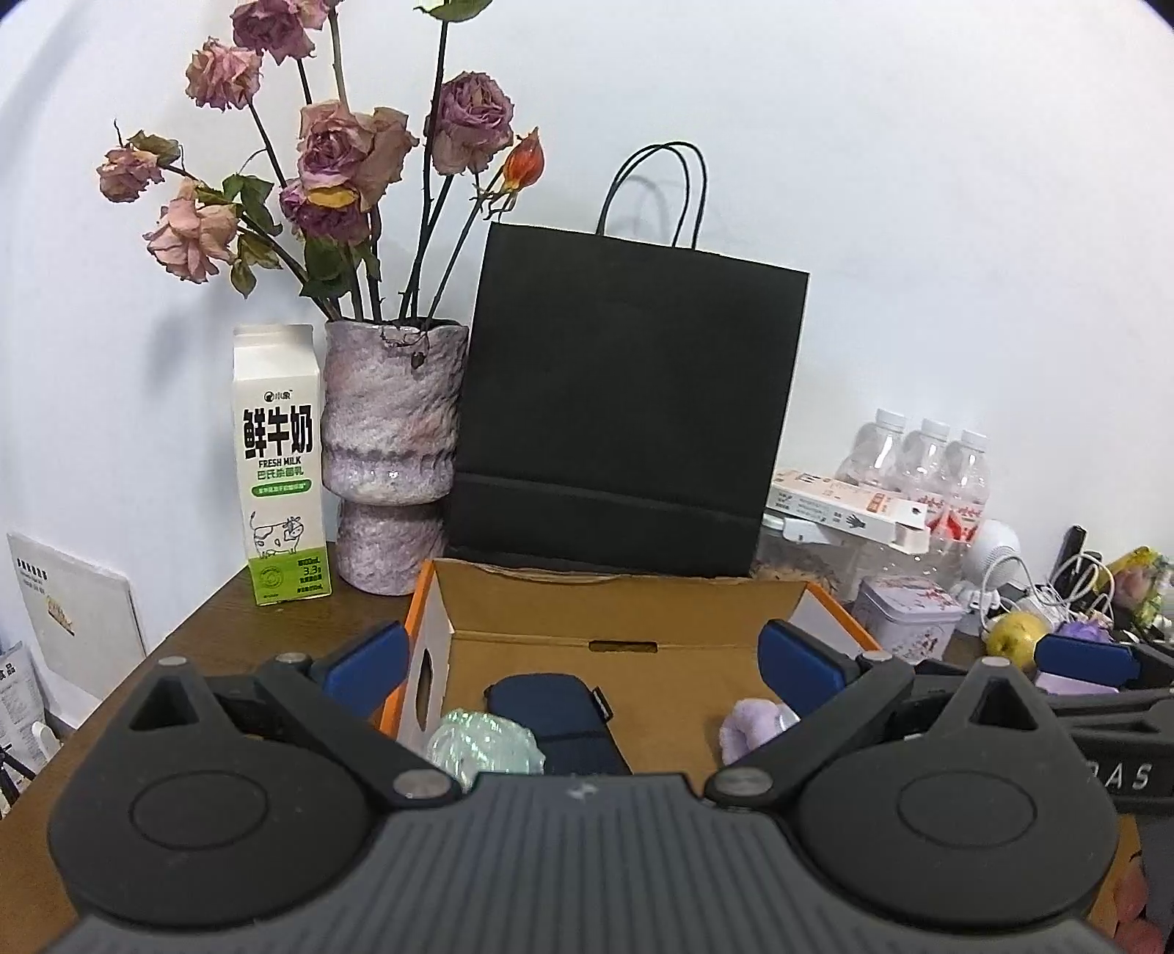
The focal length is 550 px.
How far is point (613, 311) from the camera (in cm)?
39.7
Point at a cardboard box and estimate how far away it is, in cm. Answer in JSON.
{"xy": [670, 647], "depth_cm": 45.3}
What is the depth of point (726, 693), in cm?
40.1
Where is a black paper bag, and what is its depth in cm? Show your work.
Position in the image: (625, 389)
Edges: (463, 385), (779, 437)
Apparent size = sqrt((779 - 463)^2 + (437 - 385)^2) = 320 px
Real size: about 25.0 cm
Depth = focal length * real size / apparent size = 550 * 25.0 / 320 = 43.0 cm
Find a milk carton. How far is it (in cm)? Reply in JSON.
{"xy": [275, 365], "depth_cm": 37.2}
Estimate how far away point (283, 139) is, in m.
0.433
